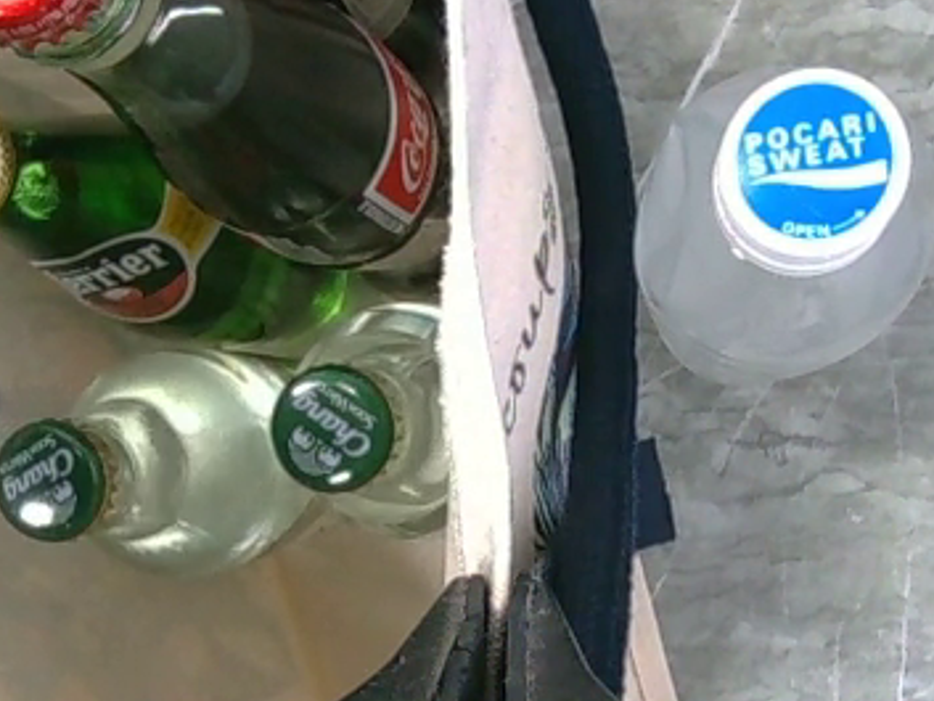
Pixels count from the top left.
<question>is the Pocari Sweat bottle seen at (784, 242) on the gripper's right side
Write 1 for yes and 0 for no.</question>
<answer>1</answer>
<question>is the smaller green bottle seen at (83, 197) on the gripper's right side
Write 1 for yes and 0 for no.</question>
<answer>0</answer>
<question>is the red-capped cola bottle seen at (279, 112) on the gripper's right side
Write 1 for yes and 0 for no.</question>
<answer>0</answer>
